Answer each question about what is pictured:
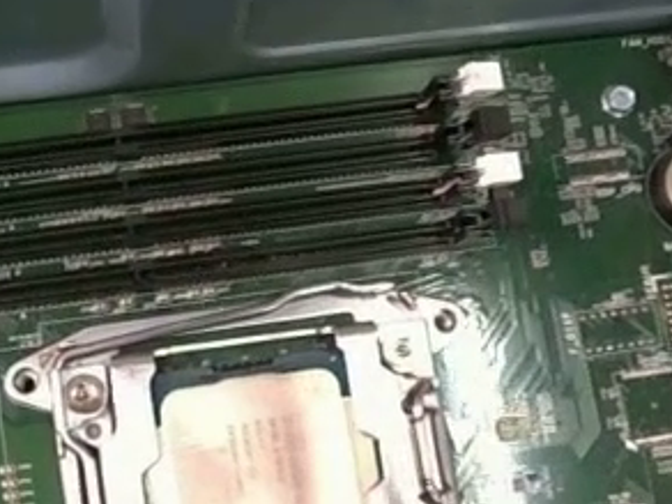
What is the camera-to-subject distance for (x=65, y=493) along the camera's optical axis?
18.5cm

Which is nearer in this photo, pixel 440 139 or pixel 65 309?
pixel 65 309

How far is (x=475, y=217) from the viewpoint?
0.205m

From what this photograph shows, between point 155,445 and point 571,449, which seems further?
point 571,449

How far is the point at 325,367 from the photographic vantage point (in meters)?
0.198

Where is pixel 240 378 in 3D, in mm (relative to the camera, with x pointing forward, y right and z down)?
(191, -20, 27)

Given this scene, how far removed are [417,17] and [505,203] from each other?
0.045 meters

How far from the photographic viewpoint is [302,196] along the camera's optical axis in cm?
20.8

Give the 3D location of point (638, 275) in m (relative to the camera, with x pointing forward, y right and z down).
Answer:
(0.225, 0.069, 0.006)

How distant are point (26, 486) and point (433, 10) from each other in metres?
0.135

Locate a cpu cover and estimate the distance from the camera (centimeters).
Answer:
(413,470), 19.6 centimeters

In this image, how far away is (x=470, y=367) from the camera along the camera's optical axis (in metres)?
0.211

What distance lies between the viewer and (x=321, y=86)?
217mm

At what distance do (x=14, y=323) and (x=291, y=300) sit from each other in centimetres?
6.0

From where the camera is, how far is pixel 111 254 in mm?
199

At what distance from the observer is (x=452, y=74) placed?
21.0 cm

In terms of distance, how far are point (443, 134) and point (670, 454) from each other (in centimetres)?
8.9
